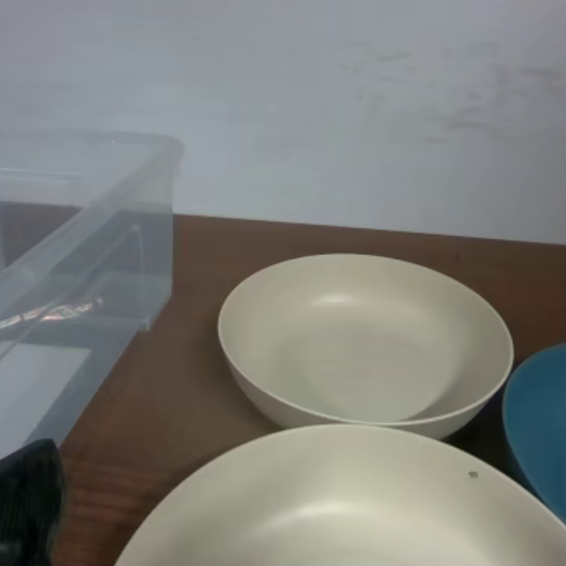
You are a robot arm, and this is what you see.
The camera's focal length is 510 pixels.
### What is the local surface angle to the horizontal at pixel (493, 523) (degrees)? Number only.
66

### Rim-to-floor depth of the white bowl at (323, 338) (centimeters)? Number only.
4.6

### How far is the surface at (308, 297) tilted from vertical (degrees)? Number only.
29

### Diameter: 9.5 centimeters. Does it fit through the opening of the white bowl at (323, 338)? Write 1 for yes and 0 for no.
1

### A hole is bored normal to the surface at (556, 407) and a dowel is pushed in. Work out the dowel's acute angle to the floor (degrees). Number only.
36

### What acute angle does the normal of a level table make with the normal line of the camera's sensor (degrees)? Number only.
60

